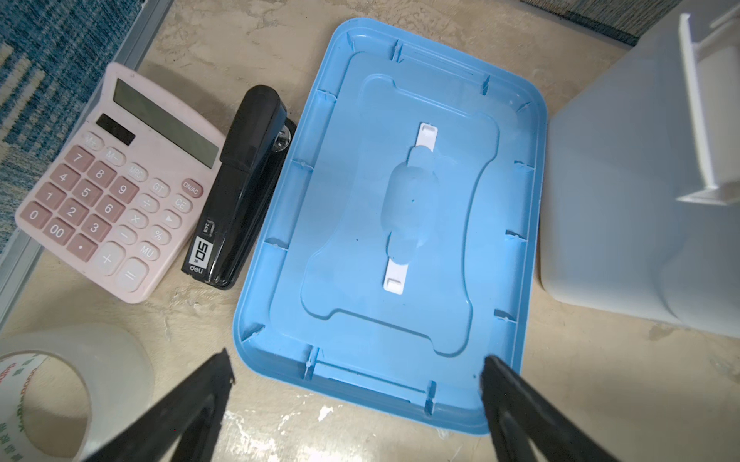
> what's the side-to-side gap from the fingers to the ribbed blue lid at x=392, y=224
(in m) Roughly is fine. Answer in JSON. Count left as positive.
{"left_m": -0.04}
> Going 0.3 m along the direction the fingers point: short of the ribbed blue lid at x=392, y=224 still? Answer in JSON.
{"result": false}
